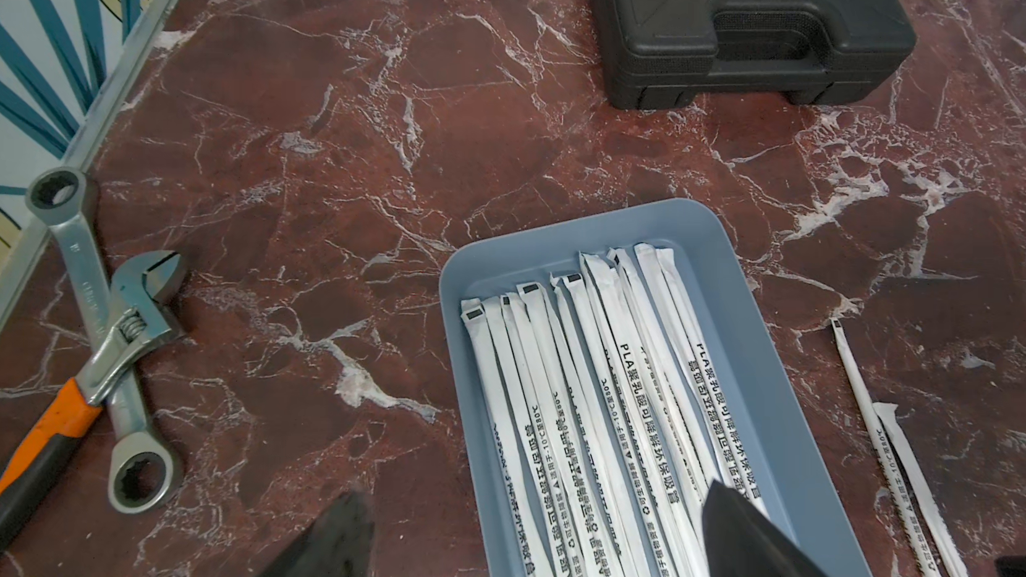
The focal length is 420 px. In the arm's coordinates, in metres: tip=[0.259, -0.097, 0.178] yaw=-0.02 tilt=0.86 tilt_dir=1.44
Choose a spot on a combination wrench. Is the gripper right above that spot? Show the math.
Combination wrench: pixel (83, 288)
Where the gripper would land: (506, 473)
Error right in the image ≈ -0.270 m
Error up in the image ≈ 0.103 m
Image right, in the arm's axes = (cos(yaw), sin(yaw)) = (cos(-0.02), sin(-0.02)) = (1.000, -0.020)
Image up, in the arm's axes = (-sin(yaw), cos(yaw)) = (0.020, 1.000)
Move = error right × image right + error up × image up = -0.270 × (1.000, -0.020) + 0.103 × (0.020, 1.000) = (-0.268, 0.108) m
New position = tip + move = (0.259, -0.097) + (-0.268, 0.108) = (-0.009, 0.011) m
Length of the move = √((-0.268)² + 0.108²) = 0.289 m
Lined up (within 0.02 m)? 0.289 ≥ 0.02, so no
